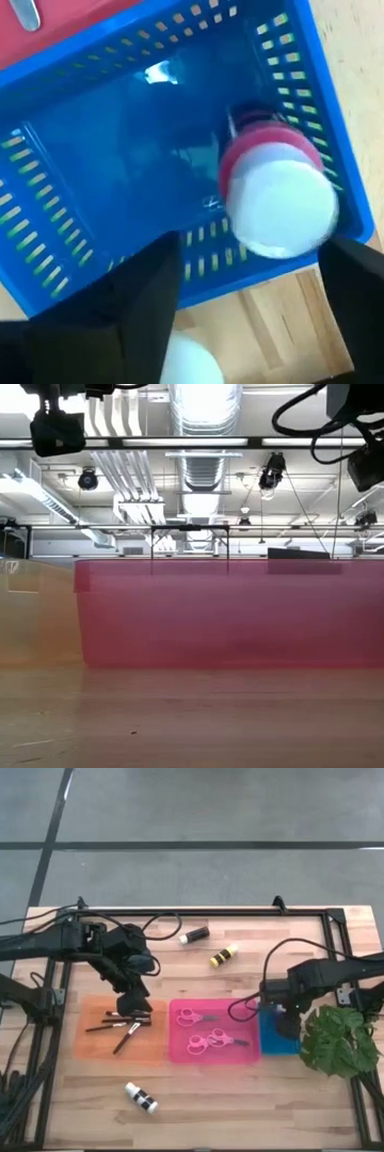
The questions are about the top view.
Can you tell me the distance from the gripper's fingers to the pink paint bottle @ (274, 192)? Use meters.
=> 0.031
